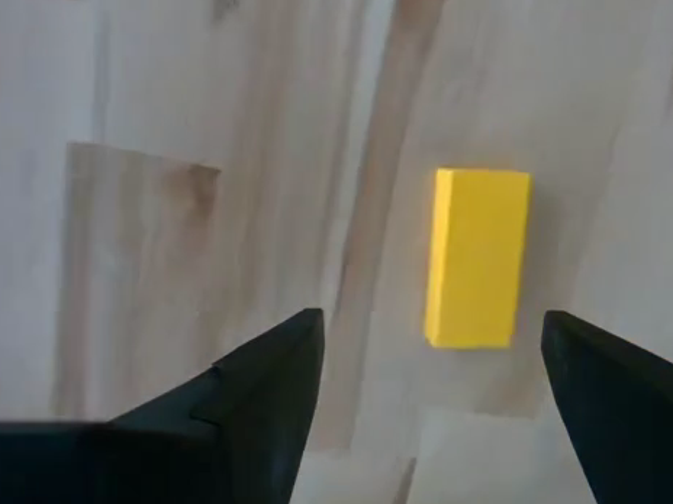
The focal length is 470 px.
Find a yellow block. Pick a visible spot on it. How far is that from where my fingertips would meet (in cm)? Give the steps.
Where the fingertips would meet: at (442, 333), depth ≈ 11.0 cm
Yellow block: at (479, 255), depth ≈ 15.4 cm
Forward = object depth − fingertip depth = 15.4 − 11.0 = 4.4 cm
Right of the fingertips ≈ 1.6 cm
Down from the fingertips ≈ -1.8 cm
Straight-line distance = √(forward² + right² + down²) = √(4.4² + 1.6² + (-1.8)²) = 5.0 cm
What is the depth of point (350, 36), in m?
0.14
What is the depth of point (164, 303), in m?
0.16
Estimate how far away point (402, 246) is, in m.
0.17
